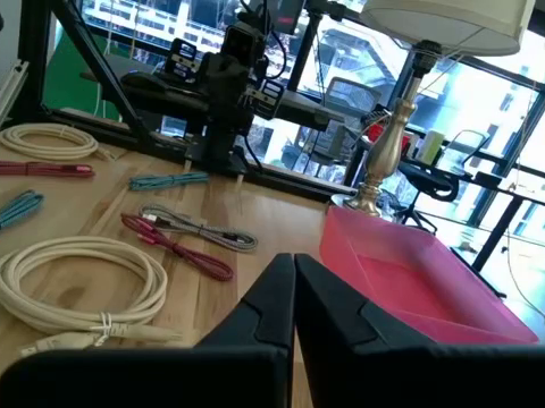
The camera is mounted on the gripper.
[INFO] camera proximity point (x=312, y=158) vs point (x=480, y=107): point (x=312, y=158)
[INFO] distance camera to point (x=416, y=311): 492 mm
[INFO] distance camera to point (x=229, y=360): 35 mm
[INFO] distance from camera to point (x=28, y=41): 620 mm
[INFO] distant one of point (x=385, y=16), point (x=157, y=125): point (x=157, y=125)
